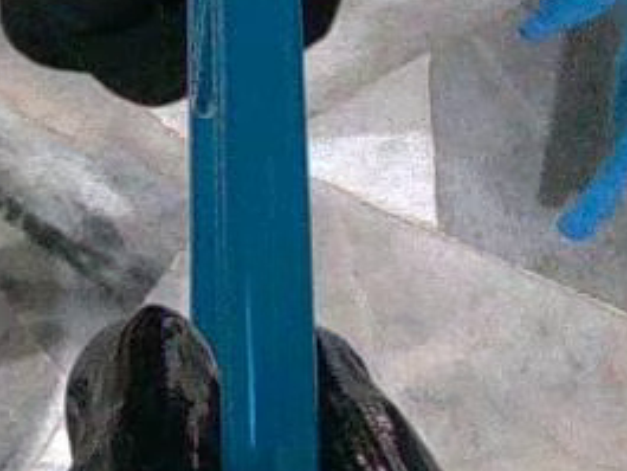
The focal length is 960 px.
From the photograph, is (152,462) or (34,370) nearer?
(152,462)

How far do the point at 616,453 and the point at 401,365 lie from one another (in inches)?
7.31

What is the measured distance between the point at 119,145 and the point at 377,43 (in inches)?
9.75

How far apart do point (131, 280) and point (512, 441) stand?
1.103ft

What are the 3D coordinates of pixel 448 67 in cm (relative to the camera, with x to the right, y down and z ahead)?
(11.5, -14.4, 88.6)

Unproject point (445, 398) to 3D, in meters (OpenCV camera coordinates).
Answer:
(0.107, 0.135, 0.796)

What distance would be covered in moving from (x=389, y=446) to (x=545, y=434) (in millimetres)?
765

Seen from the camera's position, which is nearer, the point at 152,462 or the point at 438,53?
the point at 152,462

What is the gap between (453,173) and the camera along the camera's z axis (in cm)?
85.6

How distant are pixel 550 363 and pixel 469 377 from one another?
0.068 m

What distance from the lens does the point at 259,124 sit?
3.37 inches

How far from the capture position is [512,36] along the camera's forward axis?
90.4 cm

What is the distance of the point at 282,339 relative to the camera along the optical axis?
7.2 cm

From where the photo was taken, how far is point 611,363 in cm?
82.5

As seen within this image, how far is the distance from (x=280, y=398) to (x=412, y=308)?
2.465 feet

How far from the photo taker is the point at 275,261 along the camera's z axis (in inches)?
3.02

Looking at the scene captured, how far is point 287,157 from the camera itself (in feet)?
0.275

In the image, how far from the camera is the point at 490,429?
79.4 cm

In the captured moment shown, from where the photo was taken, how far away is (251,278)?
2.96 inches

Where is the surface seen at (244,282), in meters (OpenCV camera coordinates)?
(-0.005, 0.004, 0.075)

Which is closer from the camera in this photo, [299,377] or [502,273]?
[299,377]
